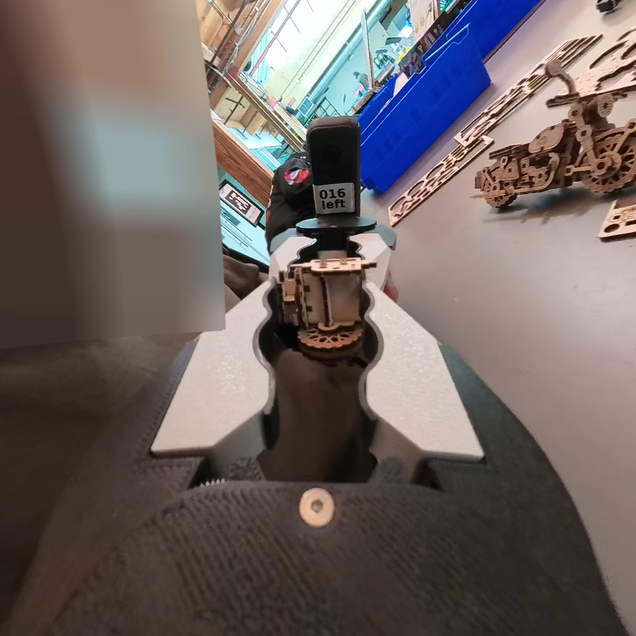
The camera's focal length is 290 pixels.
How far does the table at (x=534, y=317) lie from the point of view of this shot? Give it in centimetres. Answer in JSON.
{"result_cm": 17.9}
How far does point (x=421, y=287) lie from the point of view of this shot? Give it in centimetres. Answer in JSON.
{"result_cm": 29.3}
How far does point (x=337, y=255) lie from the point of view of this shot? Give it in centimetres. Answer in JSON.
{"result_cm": 25.1}
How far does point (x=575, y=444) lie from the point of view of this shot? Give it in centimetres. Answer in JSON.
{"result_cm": 12.9}
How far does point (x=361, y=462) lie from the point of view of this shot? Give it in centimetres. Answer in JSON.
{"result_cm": 19.9}
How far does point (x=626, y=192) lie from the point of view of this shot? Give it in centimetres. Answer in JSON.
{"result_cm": 18.2}
